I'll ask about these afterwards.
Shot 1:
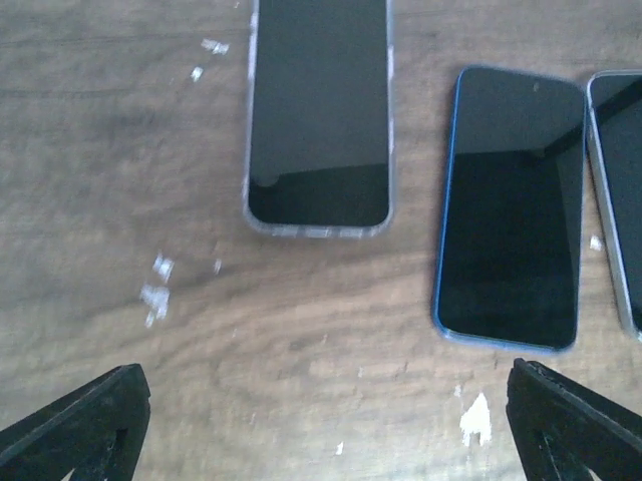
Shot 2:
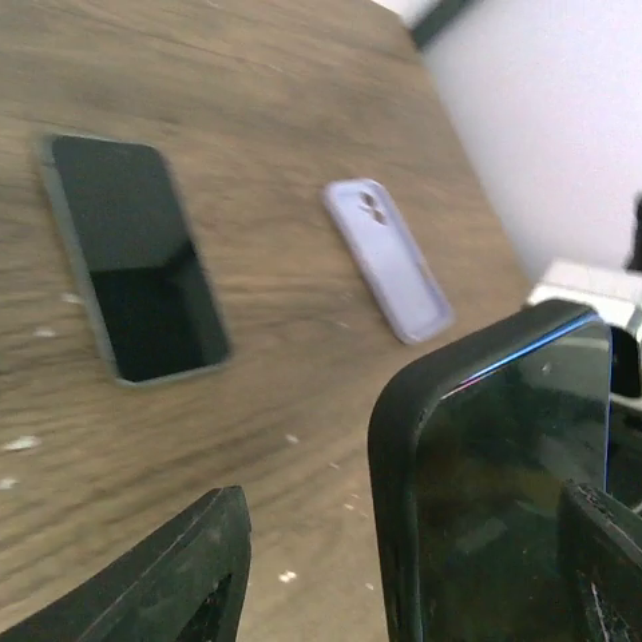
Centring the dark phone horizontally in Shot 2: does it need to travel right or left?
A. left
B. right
B. right

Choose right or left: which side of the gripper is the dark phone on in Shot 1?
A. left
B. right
B. right

